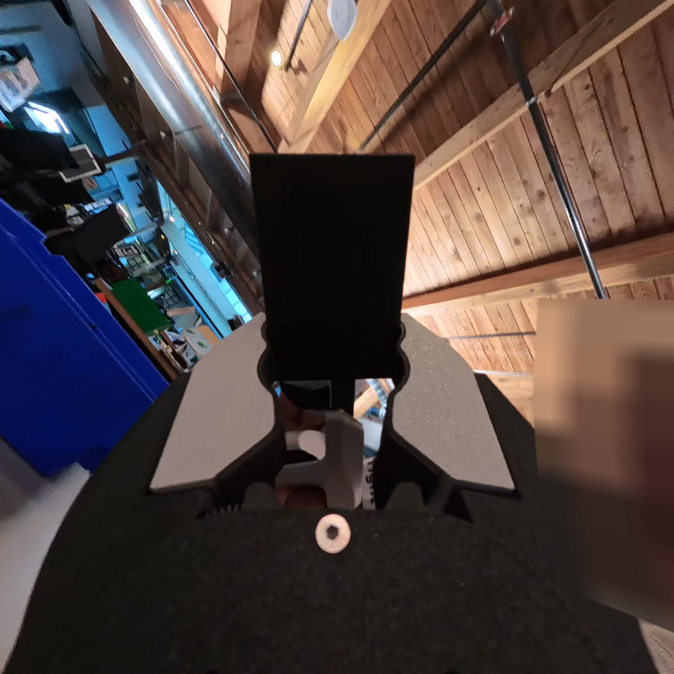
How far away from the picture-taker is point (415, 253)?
3.397m

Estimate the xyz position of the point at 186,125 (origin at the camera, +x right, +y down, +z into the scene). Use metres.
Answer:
(-2.095, -2.940, 3.938)

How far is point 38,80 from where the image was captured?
2780mm

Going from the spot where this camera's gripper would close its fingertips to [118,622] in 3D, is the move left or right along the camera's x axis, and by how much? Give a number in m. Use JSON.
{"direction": "left", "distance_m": 0.029}

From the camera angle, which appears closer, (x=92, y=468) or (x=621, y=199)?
(x=92, y=468)

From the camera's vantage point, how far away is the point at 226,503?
0.065m

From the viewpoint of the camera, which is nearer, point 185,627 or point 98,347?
point 185,627

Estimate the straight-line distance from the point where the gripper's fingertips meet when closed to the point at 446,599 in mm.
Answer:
114

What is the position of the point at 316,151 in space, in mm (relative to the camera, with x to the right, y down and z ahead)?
(-269, -2392, 3646)

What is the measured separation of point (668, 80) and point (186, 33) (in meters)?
5.074

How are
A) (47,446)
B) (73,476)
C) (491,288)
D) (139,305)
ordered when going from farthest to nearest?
(491,288) → (139,305) → (73,476) → (47,446)

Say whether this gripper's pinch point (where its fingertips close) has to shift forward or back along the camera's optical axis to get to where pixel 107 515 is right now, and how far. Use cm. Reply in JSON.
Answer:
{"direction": "back", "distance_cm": 8.8}

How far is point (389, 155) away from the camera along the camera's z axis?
0.298 feet

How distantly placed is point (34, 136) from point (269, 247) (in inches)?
119.27

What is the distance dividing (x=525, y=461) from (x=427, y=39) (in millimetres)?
3161

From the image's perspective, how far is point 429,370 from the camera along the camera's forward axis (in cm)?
9.1

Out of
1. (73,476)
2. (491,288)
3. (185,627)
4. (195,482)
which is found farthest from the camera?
(491,288)

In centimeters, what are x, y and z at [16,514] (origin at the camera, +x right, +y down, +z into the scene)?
(-23.2, 12.8, 20.5)

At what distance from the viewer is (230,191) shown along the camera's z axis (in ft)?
13.719

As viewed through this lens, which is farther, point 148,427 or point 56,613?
point 148,427

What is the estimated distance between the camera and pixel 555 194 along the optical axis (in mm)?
2114

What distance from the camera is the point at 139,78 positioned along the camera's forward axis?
148.02 inches

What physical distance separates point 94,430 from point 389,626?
326mm

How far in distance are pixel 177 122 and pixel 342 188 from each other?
5286mm

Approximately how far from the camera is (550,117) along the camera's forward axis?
188.9 cm

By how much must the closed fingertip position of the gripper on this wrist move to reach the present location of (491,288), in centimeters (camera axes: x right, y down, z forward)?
(143.2, -44.0, 247.4)

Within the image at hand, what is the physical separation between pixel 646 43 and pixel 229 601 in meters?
2.672
